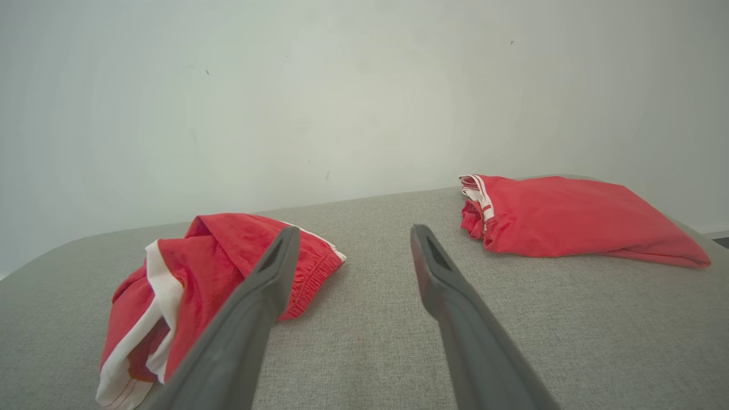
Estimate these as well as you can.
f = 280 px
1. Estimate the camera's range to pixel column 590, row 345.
197 millimeters
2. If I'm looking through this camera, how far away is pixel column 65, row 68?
547 millimeters
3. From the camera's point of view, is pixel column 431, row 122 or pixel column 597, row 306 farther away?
Pixel column 431, row 122
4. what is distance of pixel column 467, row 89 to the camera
542 millimeters
